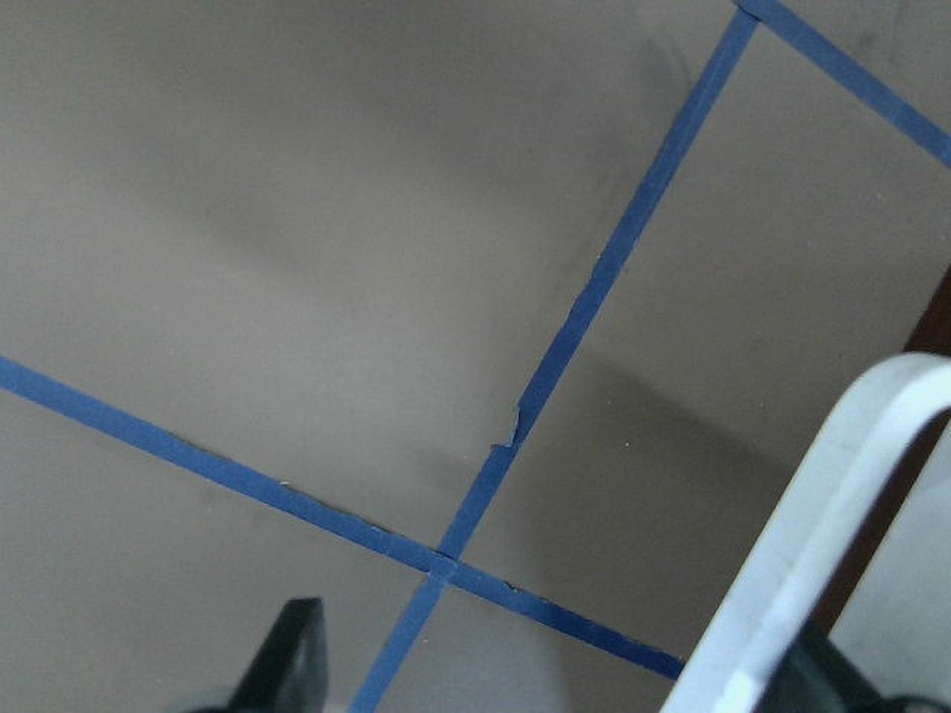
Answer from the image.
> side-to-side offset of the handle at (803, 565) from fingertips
Roughly 5.4 cm to the right for the handle at (803, 565).
